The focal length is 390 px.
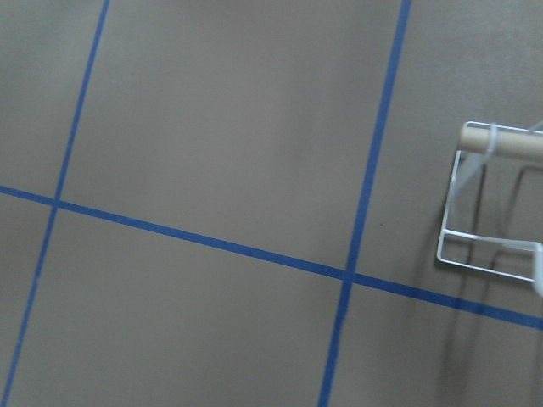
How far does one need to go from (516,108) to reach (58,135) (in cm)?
54.8

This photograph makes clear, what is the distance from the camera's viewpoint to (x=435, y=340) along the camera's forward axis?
1.168 feet

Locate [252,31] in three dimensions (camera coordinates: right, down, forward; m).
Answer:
(-0.024, -0.201, 0.463)

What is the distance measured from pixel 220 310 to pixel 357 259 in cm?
15.9

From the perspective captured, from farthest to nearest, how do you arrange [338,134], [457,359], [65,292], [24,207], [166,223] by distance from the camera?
[24,207]
[65,292]
[166,223]
[338,134]
[457,359]

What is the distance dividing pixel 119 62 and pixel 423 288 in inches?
18.21

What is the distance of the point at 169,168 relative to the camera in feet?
1.552

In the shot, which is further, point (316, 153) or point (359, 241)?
point (316, 153)

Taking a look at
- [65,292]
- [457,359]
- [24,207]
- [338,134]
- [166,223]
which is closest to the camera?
[457,359]

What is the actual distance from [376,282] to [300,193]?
4.64 inches

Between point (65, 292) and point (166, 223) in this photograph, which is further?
point (65, 292)

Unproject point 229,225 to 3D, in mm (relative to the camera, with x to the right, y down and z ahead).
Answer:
(-48, 26, 438)

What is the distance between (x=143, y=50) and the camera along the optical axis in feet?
1.675

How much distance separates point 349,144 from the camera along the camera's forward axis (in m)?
0.407

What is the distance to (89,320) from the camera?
47.8cm

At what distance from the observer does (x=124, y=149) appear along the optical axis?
0.498 meters

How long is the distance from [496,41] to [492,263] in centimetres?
21.2

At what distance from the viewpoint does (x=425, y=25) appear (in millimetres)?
399

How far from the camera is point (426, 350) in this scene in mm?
358

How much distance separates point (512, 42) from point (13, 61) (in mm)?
656

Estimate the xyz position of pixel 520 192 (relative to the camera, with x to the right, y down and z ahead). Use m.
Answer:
(0.221, -0.009, 0.349)

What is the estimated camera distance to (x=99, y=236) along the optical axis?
1.614 ft

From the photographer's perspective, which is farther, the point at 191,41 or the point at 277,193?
the point at 191,41
